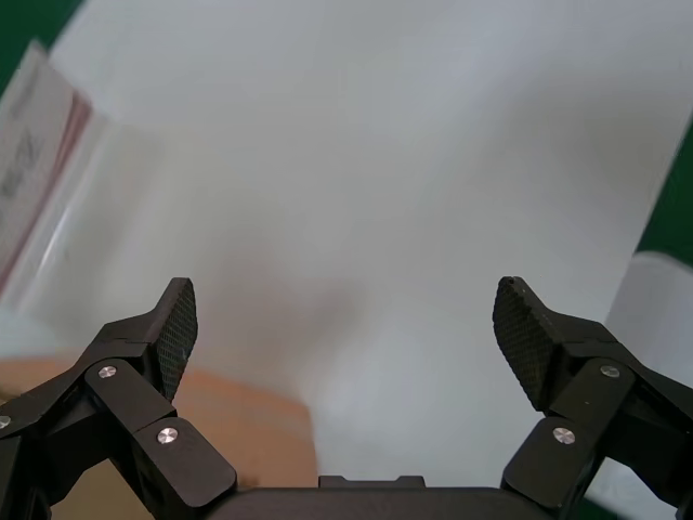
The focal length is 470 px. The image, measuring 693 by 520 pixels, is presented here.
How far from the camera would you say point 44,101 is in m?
0.417

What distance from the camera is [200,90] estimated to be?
17.61 inches

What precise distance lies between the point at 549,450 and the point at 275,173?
1.298 feet

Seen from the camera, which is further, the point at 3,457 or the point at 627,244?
the point at 627,244

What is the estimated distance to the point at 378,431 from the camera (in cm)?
44.5

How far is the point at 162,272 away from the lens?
1.399 ft

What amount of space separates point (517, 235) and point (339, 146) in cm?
20.2

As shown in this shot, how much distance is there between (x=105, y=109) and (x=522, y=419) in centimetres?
51.3

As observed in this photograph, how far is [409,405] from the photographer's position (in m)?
0.453

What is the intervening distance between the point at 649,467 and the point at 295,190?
38.0cm

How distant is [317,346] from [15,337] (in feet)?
1.021

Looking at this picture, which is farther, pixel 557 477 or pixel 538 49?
pixel 538 49

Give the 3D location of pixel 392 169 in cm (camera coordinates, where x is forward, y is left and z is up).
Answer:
(47.3, -4.4, 8.9)

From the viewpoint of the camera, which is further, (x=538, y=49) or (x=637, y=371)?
(x=538, y=49)

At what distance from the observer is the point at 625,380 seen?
0.106 m

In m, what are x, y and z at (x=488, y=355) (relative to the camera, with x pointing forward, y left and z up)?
(0.475, -0.138, -0.094)

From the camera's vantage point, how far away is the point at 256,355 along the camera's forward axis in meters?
0.425

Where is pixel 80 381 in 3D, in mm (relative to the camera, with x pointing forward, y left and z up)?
(103, 61, -28)

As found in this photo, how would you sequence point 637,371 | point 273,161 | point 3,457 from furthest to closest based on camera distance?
point 273,161, point 637,371, point 3,457

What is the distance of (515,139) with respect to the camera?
0.506m

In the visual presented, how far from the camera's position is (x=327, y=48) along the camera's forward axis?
0.473 meters

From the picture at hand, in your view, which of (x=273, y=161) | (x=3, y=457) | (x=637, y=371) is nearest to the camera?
(x=3, y=457)

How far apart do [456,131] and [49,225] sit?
16.99 inches
